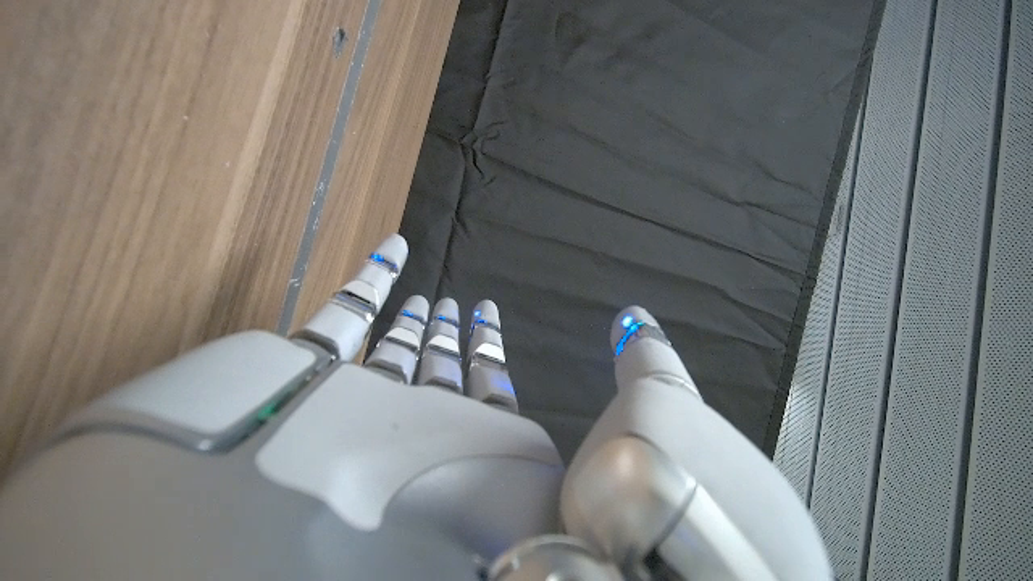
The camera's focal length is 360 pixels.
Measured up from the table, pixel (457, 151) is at 1.6 inches.
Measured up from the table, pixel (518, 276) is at 7.7 inches.
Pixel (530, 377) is 10.3 inches above the table.
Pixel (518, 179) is 6.0 inches above the table.
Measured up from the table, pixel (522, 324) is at 8.8 inches.
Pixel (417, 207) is 0.0 inches above the table.
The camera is 4.5 inches above the table.
